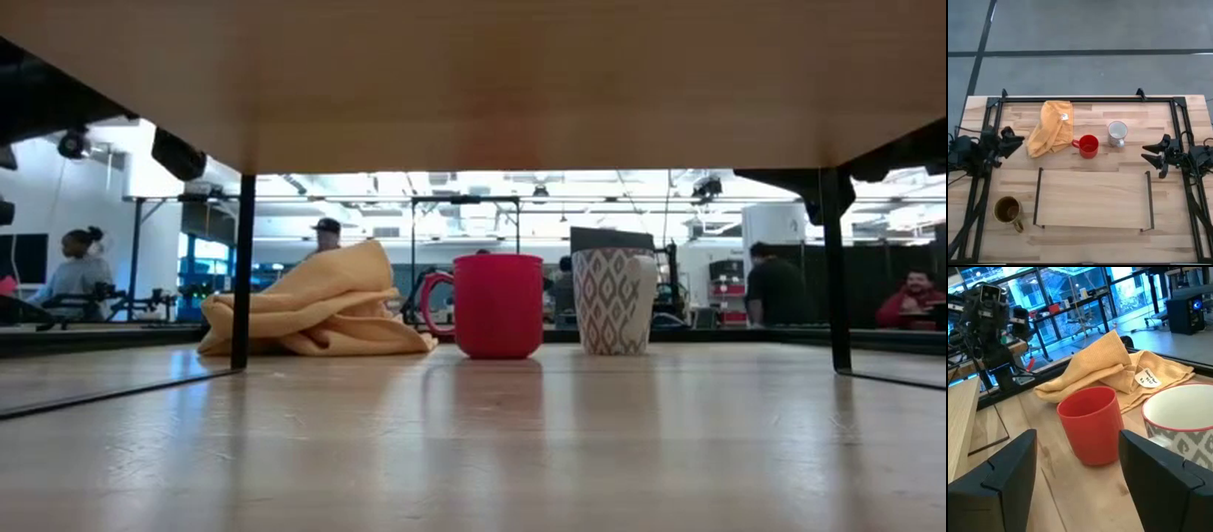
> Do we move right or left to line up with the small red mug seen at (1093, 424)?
Right.
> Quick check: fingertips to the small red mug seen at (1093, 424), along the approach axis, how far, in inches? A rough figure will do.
Approx. 7 in.
